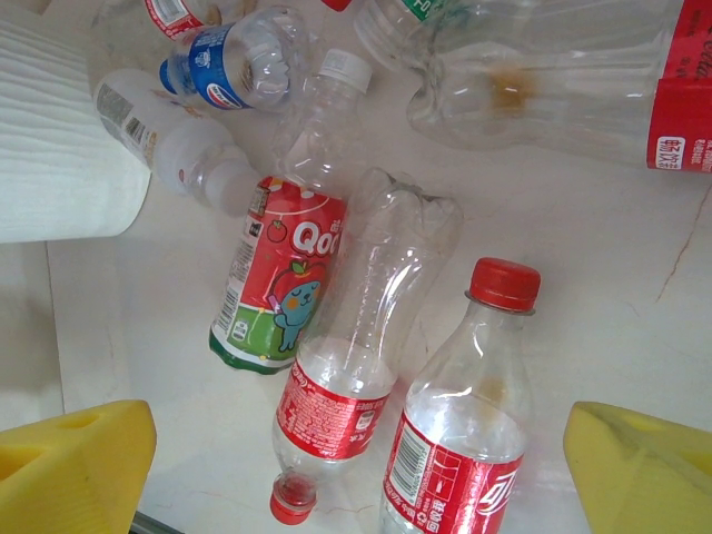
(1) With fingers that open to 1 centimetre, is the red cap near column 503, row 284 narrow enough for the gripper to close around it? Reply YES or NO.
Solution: NO
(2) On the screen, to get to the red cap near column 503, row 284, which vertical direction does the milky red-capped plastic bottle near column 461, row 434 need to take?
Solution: up
